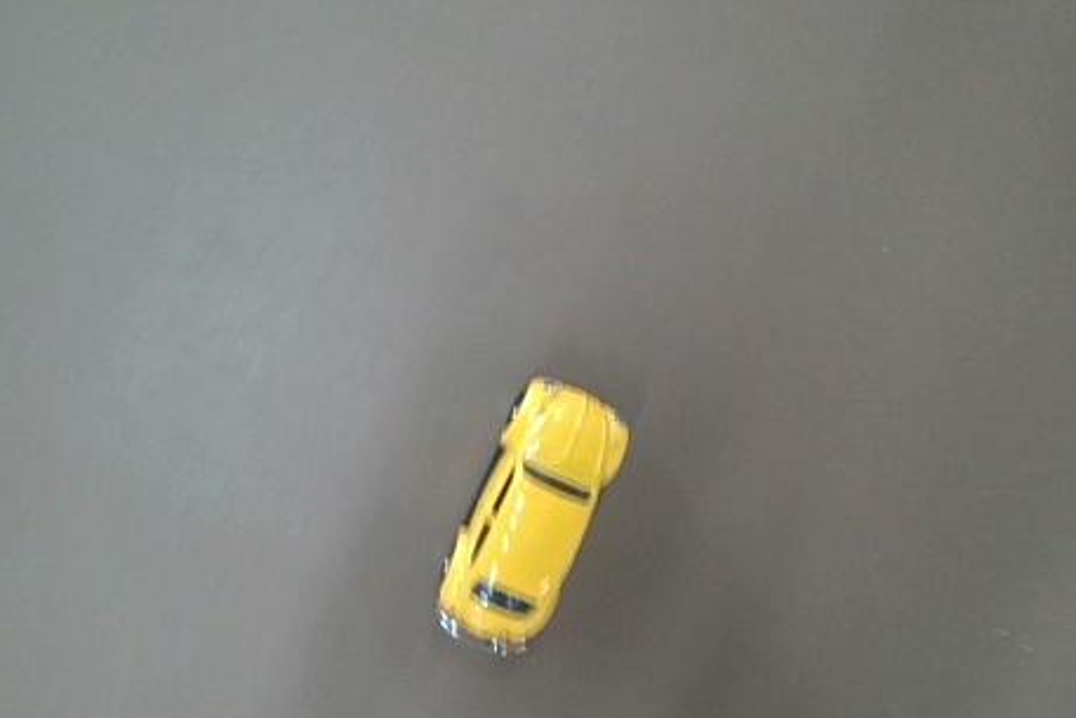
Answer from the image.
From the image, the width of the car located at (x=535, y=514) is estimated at 5 cm.
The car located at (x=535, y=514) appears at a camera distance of 35 cm.
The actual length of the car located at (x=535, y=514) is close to 11 cm.
